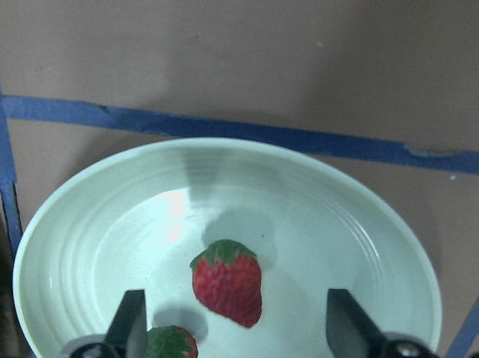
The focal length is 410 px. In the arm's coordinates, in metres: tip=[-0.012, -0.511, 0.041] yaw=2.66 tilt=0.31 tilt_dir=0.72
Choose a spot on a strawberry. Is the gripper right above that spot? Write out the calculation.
Strawberry: pixel (226, 269)
Where the gripper would land: (239, 273)
Offset right in the picture ≈ -0.006 m
Offset up in the picture ≈ 0.003 m
Picture right, in the arm's axes = (cos(yaw), sin(yaw)) = (cos(2.66), sin(2.66)) = (-0.886, 0.463)
Picture up, in the arm's axes = (-sin(yaw), cos(yaw)) = (-0.463, -0.886)
Move = offset right × picture right + offset up × picture up = -0.006 × (-0.886, 0.463) + 0.003 × (-0.463, -0.886) = (0.004, -0.005) m
Goal = tip + move = (-0.012, -0.511) + (0.004, -0.005) = (-0.008, -0.516) m
Length of the move = √(0.004² + (-0.005)²) = 0.006 m
Lined up (within 0.02 m)? 0.006 < 0.02, so yes
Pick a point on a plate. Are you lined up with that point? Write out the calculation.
Plate: pixel (125, 226)
Where the gripper would land: (239, 273)
Offset right in the picture ≈ -0.053 m
Offset up in the picture ≈ 0.014 m
Picture right, in the arm's axes = (cos(yaw), sin(yaw)) = (cos(2.66), sin(2.66)) = (-0.886, 0.463)
Picture up, in the arm's axes = (-sin(yaw), cos(yaw)) = (-0.463, -0.886)
Move = offset right × picture right + offset up × picture up = -0.053 × (-0.886, 0.463) + 0.014 × (-0.463, -0.886) = (0.040, -0.037) m
Goal = tip + move = (-0.012, -0.511) + (0.040, -0.037) = (0.028, -0.548) m
Length of the move = √(0.040² + (-0.037)²) = 0.054 m
Lined up (within 0.02 m)? 0.054 ≥ 0.02, so no
